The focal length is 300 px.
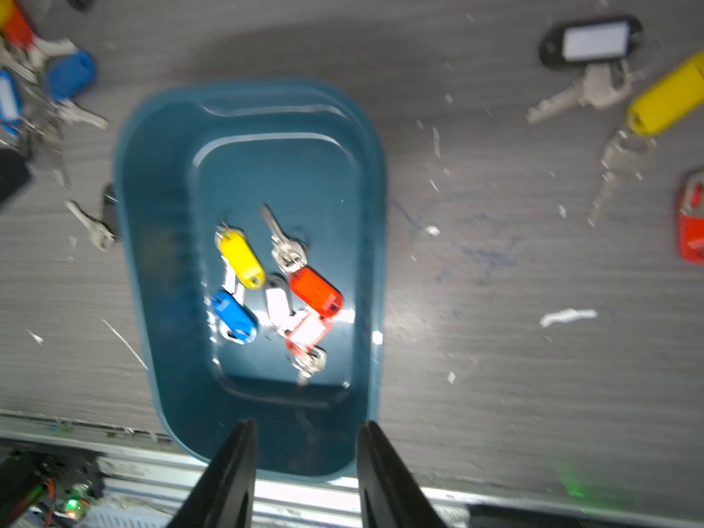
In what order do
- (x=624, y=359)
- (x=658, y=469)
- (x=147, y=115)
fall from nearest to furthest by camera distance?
(x=147, y=115)
(x=624, y=359)
(x=658, y=469)

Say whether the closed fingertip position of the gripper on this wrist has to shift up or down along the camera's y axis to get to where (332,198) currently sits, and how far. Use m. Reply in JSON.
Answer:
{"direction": "up", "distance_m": 0.097}

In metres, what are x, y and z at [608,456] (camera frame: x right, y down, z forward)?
(0.199, 0.141, 0.260)

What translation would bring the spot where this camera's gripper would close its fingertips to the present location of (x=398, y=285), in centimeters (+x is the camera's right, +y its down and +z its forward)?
(4.6, -3.5, 14.3)

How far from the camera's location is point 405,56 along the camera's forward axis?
0.197 m

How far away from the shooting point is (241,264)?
0.233 m

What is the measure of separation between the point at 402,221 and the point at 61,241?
0.322 meters

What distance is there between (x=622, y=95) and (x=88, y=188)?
1.309ft

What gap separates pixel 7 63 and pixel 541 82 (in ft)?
1.343

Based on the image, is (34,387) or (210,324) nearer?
(210,324)

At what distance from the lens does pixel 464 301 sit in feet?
0.774

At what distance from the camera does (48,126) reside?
226mm

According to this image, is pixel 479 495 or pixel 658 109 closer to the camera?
pixel 658 109

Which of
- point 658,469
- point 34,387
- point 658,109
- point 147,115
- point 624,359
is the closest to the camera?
point 147,115

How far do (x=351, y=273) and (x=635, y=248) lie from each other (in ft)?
0.608

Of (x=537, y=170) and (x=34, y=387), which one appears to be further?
(x=34, y=387)

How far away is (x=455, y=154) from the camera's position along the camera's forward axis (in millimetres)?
210

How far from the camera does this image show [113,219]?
9.67 inches

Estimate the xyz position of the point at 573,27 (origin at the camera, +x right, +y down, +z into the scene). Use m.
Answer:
(0.124, -0.125, 0.186)

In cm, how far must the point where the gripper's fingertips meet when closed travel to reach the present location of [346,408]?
18.3

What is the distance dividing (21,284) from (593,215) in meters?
0.515

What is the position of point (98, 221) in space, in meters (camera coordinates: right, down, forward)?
(-0.236, -0.037, 0.248)

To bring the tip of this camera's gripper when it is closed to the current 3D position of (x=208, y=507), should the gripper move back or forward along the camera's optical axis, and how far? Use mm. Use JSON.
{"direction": "back", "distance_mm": 40}

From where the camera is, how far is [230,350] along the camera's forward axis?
262 mm

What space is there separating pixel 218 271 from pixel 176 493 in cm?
27.4

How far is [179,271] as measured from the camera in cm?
21.3

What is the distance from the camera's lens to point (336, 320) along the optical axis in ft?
0.817
